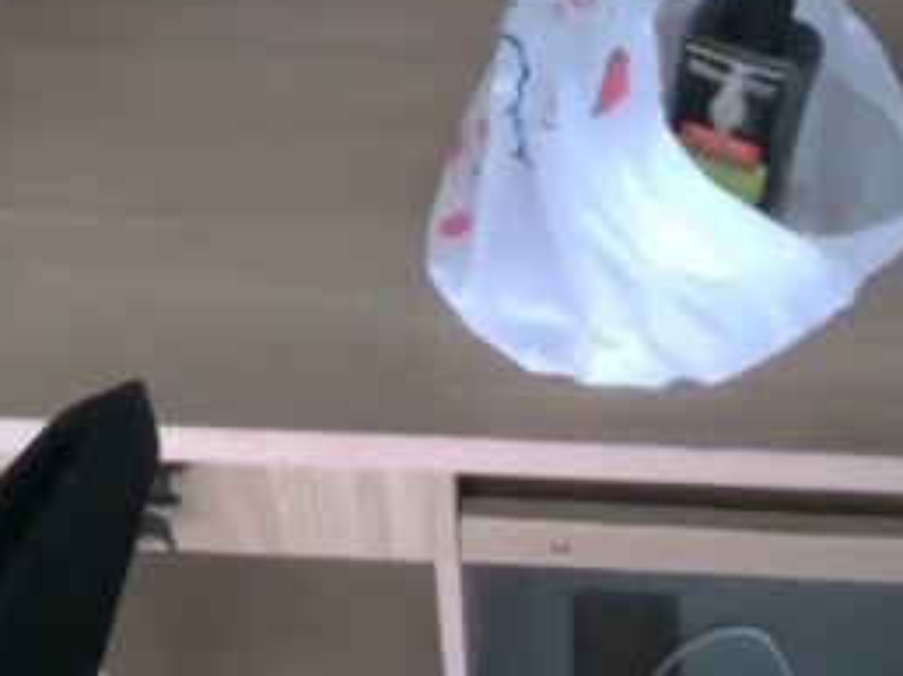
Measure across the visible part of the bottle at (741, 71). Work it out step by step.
Physical span ≈ 6.2 cm
Endpoints: (682, 58), (811, 87)
Apparent span = √((811 − 682)² + (87 − 58)²) = 132 px
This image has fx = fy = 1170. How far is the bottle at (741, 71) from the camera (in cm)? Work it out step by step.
Distance = focal length × physical span ÷ apparent span = 1170 × 6.2 ÷ 132 = 55.0 cm
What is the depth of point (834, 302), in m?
0.508
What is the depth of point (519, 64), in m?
0.553
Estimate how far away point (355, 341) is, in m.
0.560
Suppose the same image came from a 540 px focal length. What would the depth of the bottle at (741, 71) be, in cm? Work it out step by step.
Distance = focal length × physical span ÷ apparent span = 540 × 6.2 ÷ 132 = 25.4 cm
